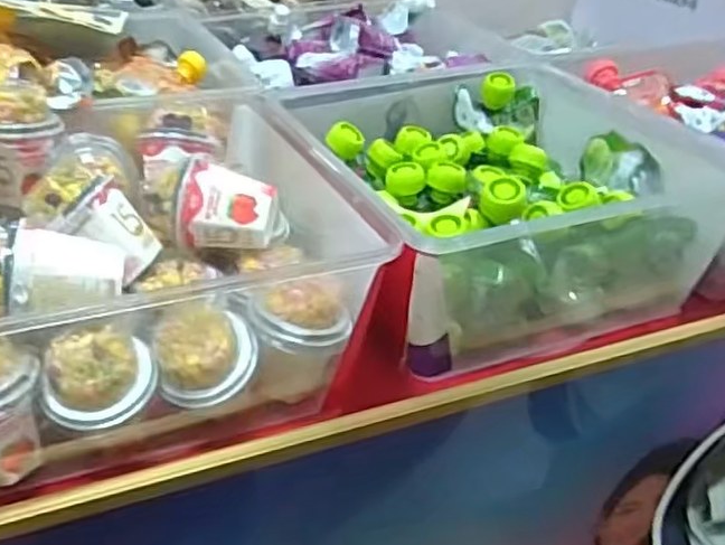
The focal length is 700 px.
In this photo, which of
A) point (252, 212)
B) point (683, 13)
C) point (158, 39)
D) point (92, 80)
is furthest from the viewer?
point (683, 13)

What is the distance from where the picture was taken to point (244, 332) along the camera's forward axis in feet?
1.430

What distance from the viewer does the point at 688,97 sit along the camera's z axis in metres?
0.701

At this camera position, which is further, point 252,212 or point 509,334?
point 509,334

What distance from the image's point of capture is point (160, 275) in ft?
1.550

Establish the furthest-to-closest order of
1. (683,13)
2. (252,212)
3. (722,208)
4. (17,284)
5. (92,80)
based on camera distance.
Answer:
(683,13), (92,80), (722,208), (252,212), (17,284)

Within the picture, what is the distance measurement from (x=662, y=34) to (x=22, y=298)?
900 mm

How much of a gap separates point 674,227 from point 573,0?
691mm

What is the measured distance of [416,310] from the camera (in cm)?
46.0

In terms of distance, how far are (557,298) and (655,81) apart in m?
0.292

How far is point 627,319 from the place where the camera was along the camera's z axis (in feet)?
1.888

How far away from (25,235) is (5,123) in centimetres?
15.7

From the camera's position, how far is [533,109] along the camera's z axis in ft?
2.360

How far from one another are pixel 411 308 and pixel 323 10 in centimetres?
65.4

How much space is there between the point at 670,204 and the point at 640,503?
0.287m

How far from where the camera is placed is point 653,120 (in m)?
0.627

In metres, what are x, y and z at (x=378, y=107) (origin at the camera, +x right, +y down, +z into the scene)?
(0.015, -0.165, 0.708)

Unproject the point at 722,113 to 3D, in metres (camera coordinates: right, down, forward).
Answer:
(0.333, -0.147, 0.676)

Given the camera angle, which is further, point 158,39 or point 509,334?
point 158,39

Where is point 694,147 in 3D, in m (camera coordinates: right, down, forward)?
(0.258, -0.097, 0.566)

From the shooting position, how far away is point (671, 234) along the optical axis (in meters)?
0.553

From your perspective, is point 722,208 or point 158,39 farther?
point 158,39

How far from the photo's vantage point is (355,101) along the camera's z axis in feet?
2.295
